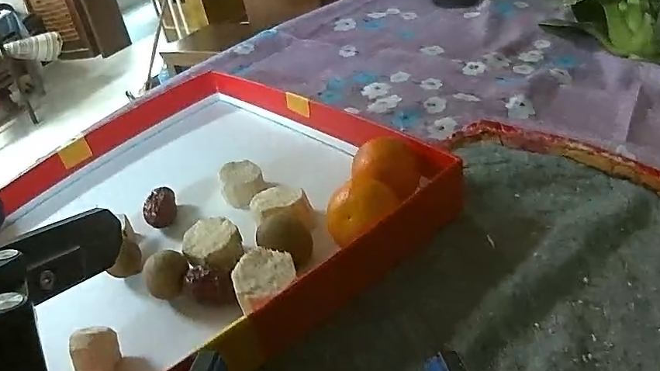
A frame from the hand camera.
Operator: If a robot that mixes up left and right were told to grab the one on the right in this view, which of the orange at (364, 200) or the wrinkled dark date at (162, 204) would it grab?
Options: the wrinkled dark date | the orange
Robot: the wrinkled dark date
Operator: Of the orange at (364, 200) or the wrinkled dark date, which one would someone be wrong to call the one on the left in this photo?
Options: the orange | the wrinkled dark date
Robot: the orange
Operator: Where should a highlight box go to cover the purple flowered cloth at (499, 64), left or right?
Options: right | left
Robot: right
